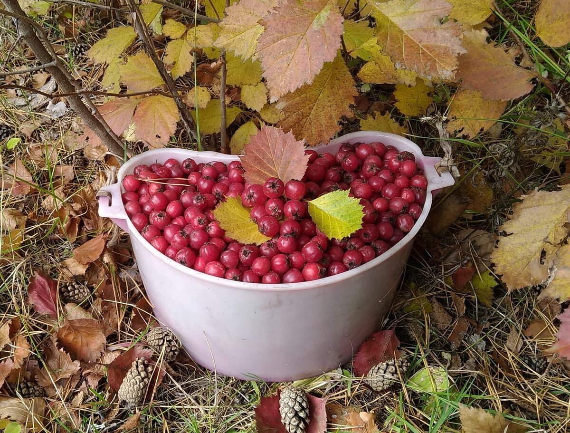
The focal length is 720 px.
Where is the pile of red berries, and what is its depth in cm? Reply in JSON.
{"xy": [277, 213], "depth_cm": 60.9}
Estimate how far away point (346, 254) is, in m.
0.602
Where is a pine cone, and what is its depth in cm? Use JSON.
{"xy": [135, 383], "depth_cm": 66.2}
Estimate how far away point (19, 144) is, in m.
0.866
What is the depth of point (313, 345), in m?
0.649
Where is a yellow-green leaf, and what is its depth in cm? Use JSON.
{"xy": [238, 222], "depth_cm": 60.8}
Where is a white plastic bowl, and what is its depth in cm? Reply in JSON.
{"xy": [278, 308], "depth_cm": 60.1}
